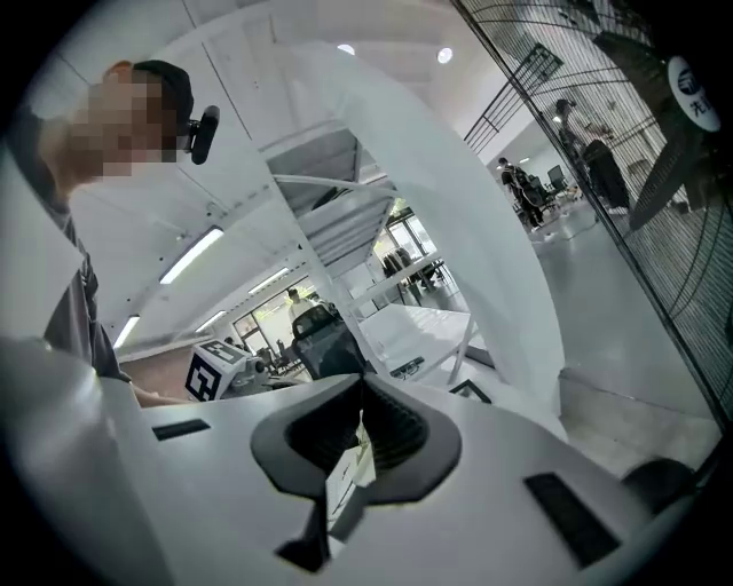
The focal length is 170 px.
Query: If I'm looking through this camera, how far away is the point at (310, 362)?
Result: about 1.23 m
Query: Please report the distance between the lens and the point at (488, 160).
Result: about 4.49 m
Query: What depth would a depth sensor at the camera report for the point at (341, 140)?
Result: about 0.82 m
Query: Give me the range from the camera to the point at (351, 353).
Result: about 1.22 m
